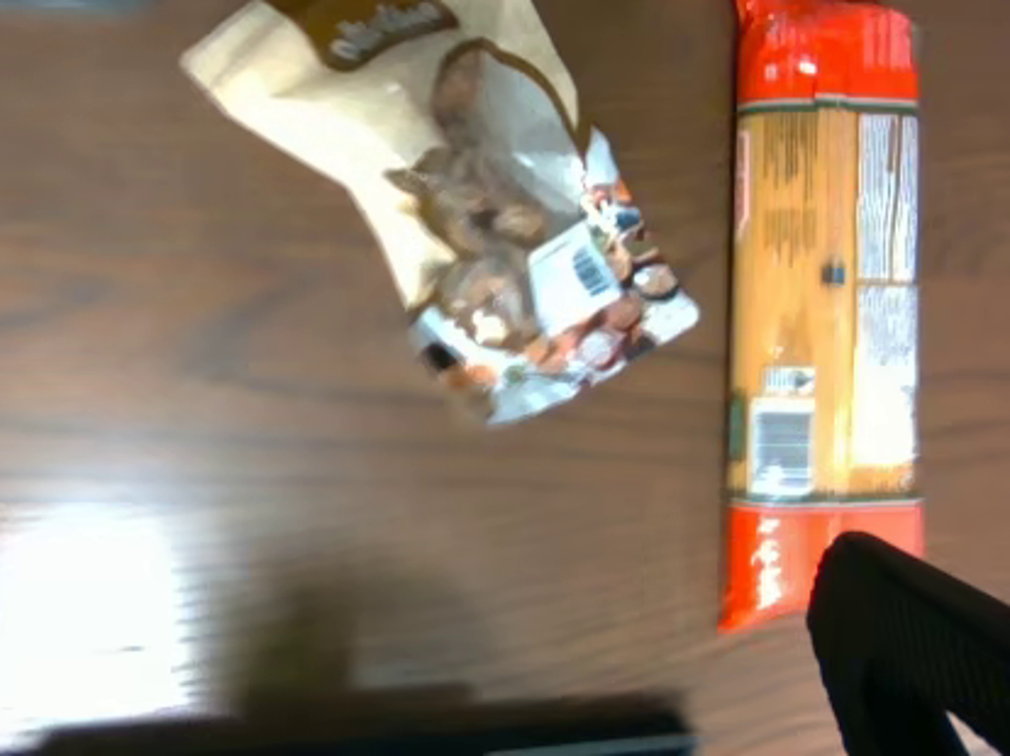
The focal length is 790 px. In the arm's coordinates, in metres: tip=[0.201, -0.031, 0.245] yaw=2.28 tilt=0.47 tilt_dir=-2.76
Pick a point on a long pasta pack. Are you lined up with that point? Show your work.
Long pasta pack: at (825, 293)
Spot straight below the gripper: (306, 397)
Gap right in the picture ~ 0.230 m
Gap up in the picture ~ 0.049 m
Picture right, in the arm's axes = (cos(yaw), sin(yaw)) = (cos(2.28), sin(2.28)) = (-0.651, 0.759)
Picture up, in the arm's axes = (-sin(yaw), cos(yaw)) = (-0.759, -0.651)
Move = gap right * picture right + gap up * picture up = 0.230 * (-0.651, 0.759) + 0.049 * (-0.759, -0.651) = (-0.187, 0.143) m
Goal = tip + move = (0.201, -0.031) + (-0.187, 0.143) = (0.014, 0.112) m
Distance to move = sqrt((-0.187)**2 + 0.143**2) = 0.235 m
Lined up (within 0.02 m)? 0.235 >= 0.02, so no
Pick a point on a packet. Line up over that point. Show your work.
Packet: at (386, 69)
Spot straight below the gripper: (306, 397)
Gap right in the picture ~ 0.028 m
Gap up in the picture ~ 0.134 m
Picture right, in the arm's axes = (cos(yaw), sin(yaw)) = (cos(2.28), sin(2.28)) = (-0.651, 0.759)
Picture up, in the arm's axes = (-sin(yaw), cos(yaw)) = (-0.759, -0.651)
Move = gap right * picture right + gap up * picture up = 0.028 * (-0.651, 0.759) + 0.134 * (-0.759, -0.651) = (-0.120, -0.066) m
Goal = tip + move = (0.201, -0.031) + (-0.120, -0.066) = (0.081, -0.097) m
Distance to move = sqrt((-0.120)**2 + (-0.066)**2) = 0.137 m
Already lined up (within 0.02 m)? 0.137 >= 0.02, so no
